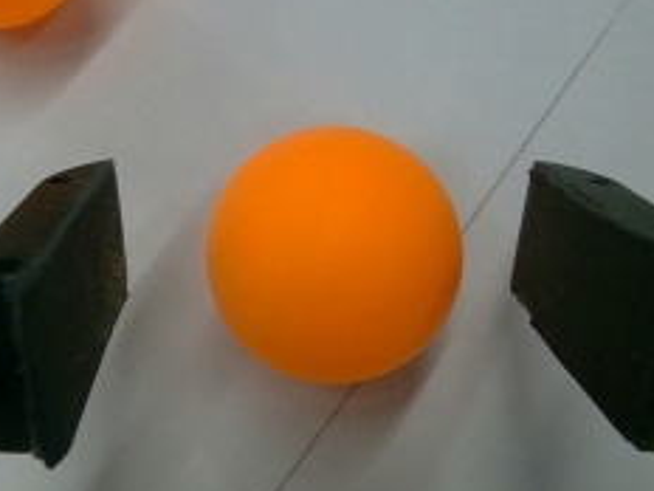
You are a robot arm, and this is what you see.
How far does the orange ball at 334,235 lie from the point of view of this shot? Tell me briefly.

The orange ball at 334,235 appears at a camera distance of 8.1 cm.

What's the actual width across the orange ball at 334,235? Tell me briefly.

The width across the orange ball at 334,235 works out to 3.7 cm.

